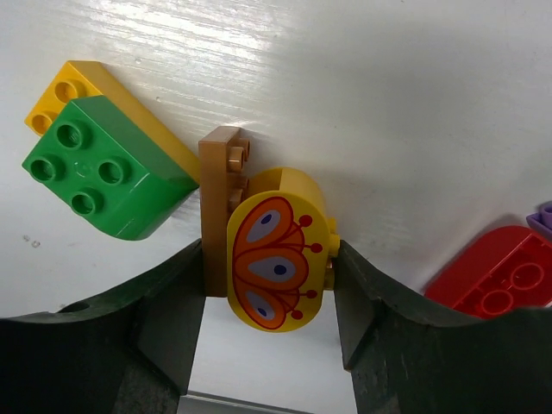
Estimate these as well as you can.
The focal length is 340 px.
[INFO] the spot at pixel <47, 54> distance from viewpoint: 13.4 cm
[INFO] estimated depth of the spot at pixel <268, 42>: 12.9 cm
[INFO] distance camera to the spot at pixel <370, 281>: 9.5 cm
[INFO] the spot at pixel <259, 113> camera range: 13.9 cm
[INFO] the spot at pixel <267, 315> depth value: 13.7 cm
